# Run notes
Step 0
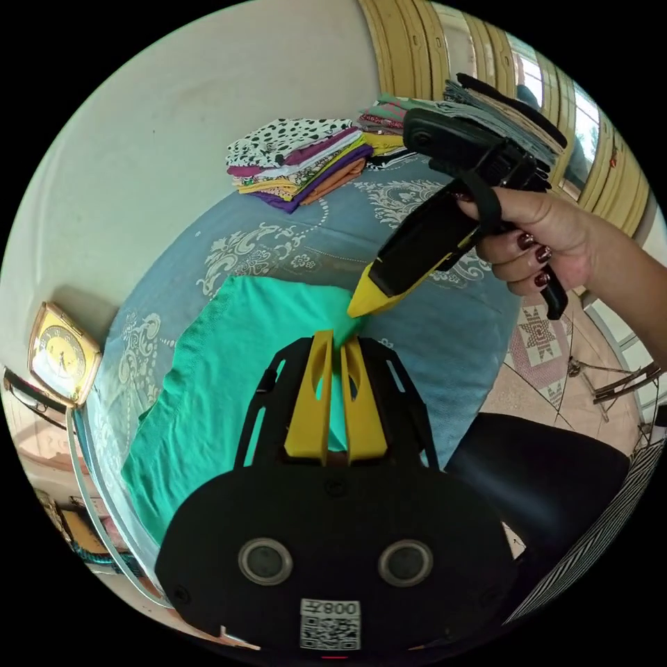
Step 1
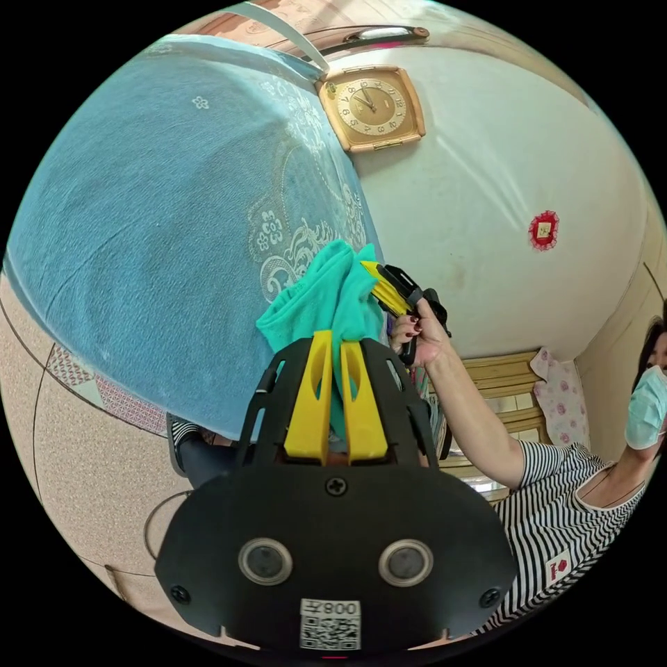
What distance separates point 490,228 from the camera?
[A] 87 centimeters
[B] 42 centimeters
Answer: [A]
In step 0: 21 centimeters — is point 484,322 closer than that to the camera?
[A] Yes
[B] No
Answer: [B]
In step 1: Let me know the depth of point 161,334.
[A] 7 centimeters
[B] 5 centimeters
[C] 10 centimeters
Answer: [C]
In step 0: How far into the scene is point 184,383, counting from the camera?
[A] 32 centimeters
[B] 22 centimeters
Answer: [A]
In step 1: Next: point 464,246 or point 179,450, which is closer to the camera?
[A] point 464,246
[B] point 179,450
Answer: [B]
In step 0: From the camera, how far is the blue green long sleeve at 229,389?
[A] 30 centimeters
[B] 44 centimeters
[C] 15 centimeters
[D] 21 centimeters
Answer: [A]
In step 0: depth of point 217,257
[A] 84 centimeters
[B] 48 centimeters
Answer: [B]
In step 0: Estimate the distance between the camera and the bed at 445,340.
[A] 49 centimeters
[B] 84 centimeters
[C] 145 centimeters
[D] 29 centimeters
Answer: [D]
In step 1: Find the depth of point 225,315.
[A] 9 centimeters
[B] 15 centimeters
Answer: [B]
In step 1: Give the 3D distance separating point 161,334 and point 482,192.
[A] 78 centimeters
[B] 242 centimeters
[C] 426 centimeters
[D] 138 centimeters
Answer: [D]
